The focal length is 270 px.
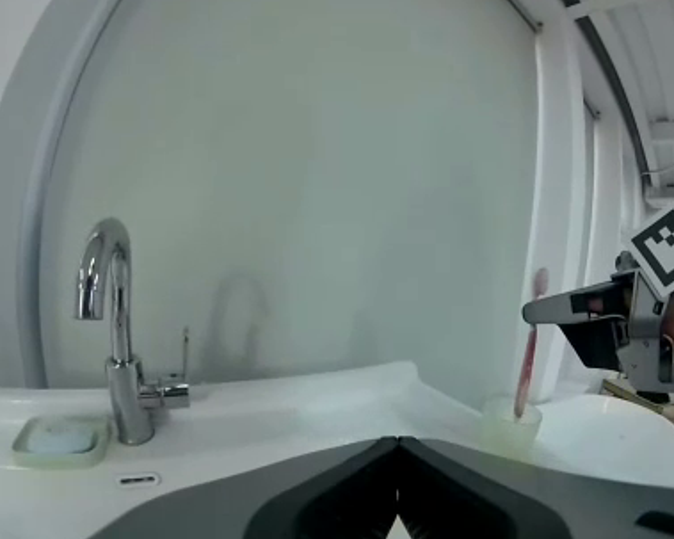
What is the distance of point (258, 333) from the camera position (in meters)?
0.550

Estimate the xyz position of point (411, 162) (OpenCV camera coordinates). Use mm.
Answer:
(198, -301, 707)

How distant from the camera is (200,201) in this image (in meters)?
0.496

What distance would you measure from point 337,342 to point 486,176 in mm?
781

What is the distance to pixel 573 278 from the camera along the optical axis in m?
0.955

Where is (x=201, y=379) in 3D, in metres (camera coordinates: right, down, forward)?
(-0.276, 0.211, 0.497)

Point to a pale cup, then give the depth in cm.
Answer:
(509,420), 25.5 cm

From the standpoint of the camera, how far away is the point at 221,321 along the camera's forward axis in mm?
518

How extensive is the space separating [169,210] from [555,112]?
5.300ft

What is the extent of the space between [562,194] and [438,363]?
0.980 metres

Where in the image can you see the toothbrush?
(530, 349)

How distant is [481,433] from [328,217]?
20.12 inches

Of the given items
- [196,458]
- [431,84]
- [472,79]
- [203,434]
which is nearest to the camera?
[196,458]

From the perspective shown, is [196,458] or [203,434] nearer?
[196,458]

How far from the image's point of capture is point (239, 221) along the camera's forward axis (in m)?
0.529

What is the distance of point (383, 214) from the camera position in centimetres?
67.4

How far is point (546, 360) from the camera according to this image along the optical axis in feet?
3.031

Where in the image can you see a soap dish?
(61,438)

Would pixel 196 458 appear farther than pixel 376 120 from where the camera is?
No

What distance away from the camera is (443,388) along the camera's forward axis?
0.813 metres
